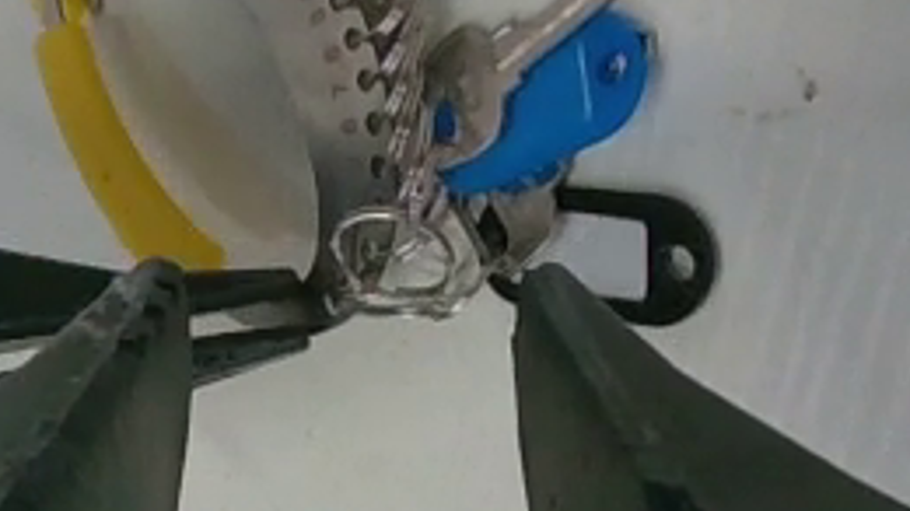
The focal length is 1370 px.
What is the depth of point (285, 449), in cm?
30.6
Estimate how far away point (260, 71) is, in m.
0.291
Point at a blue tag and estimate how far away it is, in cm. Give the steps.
Pixel: (582, 89)
Endpoints: (519, 82), (586, 149)
Size in pixels = √((586 - 519)² + (149 - 82)²) = 95 px
Real size ≈ 1.7 cm
Depth = focal length × real size / size in pixels = 1370 × 1.7 / 95 = 24.5 cm
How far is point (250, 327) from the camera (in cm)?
26.1
